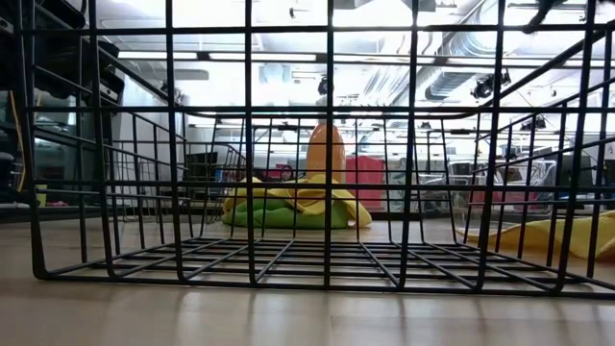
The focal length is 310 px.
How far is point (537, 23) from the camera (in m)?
0.453
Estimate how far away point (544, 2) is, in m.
0.450
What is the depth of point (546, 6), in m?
0.443
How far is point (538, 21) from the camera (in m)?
0.450
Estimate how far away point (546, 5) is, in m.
0.446
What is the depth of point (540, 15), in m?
0.444
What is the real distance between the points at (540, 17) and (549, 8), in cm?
1.4
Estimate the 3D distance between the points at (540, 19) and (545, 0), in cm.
2.8
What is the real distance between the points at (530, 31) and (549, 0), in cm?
4.3
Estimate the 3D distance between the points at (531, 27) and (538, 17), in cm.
1.4
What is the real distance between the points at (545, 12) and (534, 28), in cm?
2.2
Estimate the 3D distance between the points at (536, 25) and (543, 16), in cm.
1.3
